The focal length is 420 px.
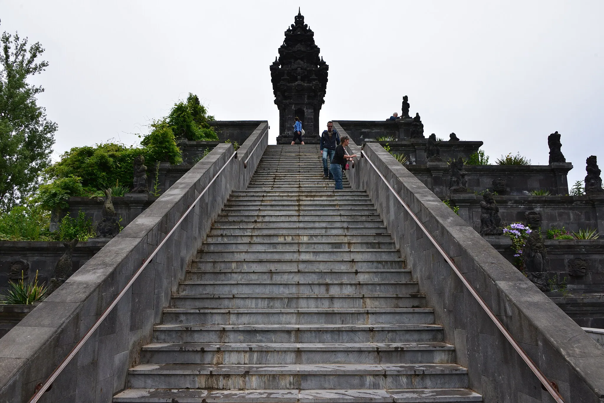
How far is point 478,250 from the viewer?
4.47 m

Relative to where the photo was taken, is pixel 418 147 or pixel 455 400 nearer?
pixel 455 400

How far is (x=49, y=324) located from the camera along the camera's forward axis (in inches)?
133

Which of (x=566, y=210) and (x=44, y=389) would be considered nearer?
(x=44, y=389)

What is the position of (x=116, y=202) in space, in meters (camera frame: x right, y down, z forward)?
(-4.72, 0.04, 10.78)

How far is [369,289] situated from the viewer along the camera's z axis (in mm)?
5992

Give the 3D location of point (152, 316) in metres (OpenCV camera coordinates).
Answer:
(-1.80, 1.38, 5.08)

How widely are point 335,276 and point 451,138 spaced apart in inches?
552

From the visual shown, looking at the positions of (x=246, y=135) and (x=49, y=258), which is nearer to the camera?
(x=49, y=258)

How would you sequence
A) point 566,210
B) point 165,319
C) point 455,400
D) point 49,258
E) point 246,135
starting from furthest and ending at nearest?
point 246,135, point 566,210, point 49,258, point 165,319, point 455,400

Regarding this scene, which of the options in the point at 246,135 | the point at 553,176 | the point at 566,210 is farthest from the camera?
the point at 246,135

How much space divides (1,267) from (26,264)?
625mm

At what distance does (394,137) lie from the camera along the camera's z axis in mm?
22062

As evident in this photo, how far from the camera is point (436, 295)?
17.5 ft

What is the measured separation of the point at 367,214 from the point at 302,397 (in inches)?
200

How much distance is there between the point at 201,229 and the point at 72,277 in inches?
131

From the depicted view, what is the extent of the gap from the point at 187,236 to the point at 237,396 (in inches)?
117

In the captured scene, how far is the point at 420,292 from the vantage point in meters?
5.89

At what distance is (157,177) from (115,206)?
2.13m

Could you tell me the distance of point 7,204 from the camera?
971 inches

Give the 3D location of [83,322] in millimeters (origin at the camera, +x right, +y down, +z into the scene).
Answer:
(-1889, 1046, 3666)

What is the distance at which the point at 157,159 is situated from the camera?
13.6 metres

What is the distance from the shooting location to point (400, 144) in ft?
54.7
